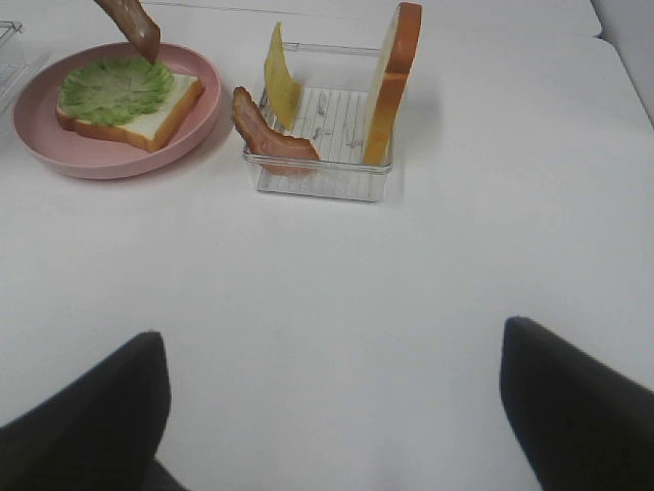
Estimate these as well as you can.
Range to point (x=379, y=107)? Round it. Approximately 18 inches.
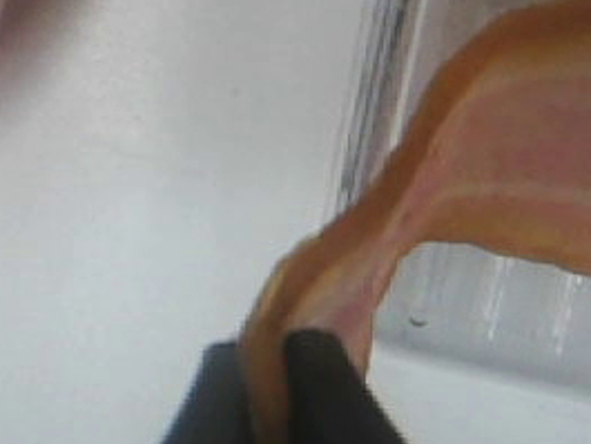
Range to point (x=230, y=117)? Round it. Approximately 7 inches.
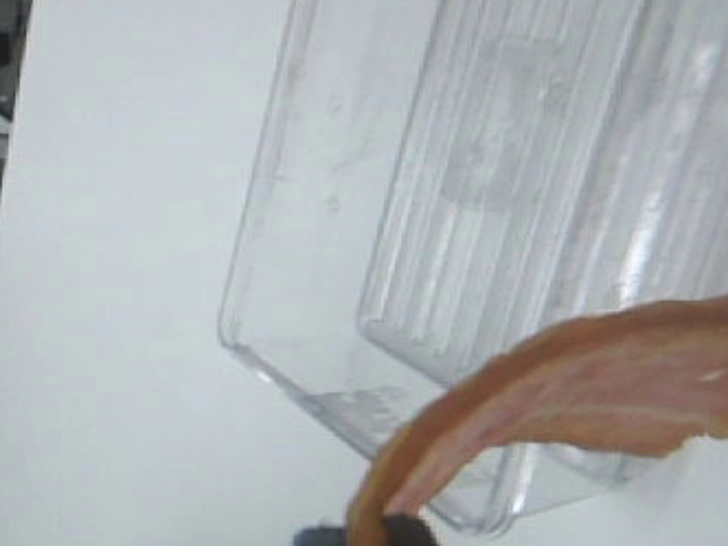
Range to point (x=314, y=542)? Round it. Approximately 4 inches.
